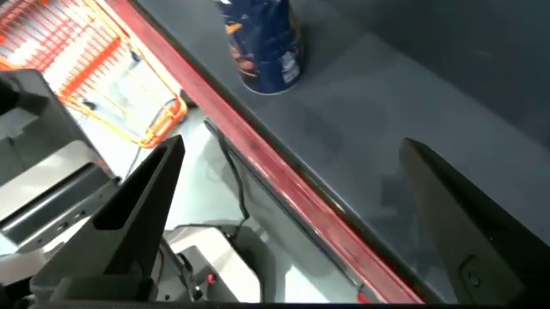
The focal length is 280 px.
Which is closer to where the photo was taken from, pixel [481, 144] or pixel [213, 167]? pixel [481, 144]
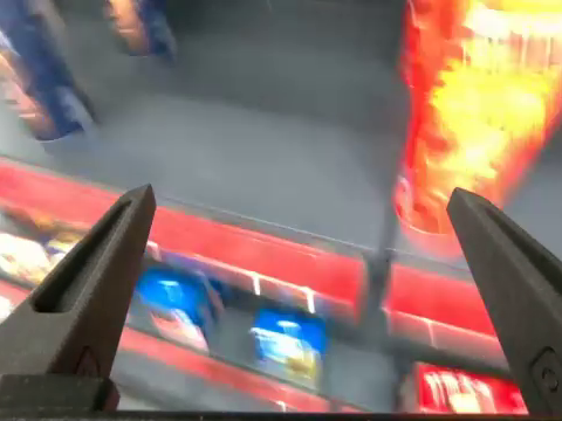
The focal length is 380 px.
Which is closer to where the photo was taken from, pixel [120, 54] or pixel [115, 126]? pixel [115, 126]
